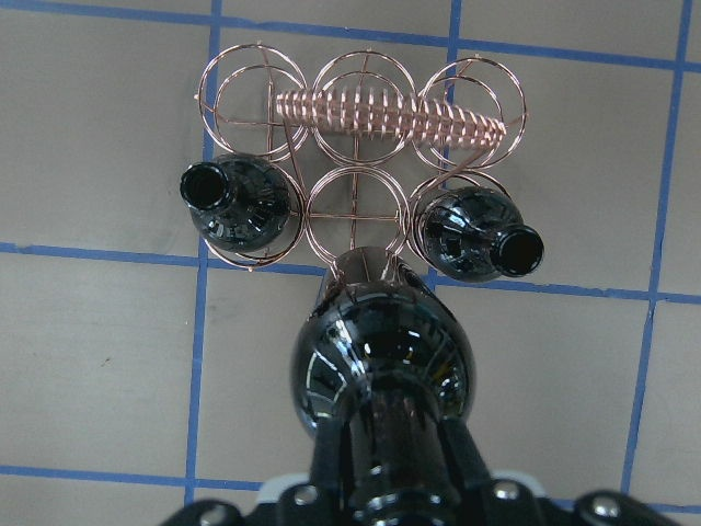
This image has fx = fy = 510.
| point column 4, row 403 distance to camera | 528 millimeters |
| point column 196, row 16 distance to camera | 494 millimeters |
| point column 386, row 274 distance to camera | 303 millimeters |
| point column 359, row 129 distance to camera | 197 millimeters |
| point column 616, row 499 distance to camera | 108 millimeters |
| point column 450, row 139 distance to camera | 202 millimeters |
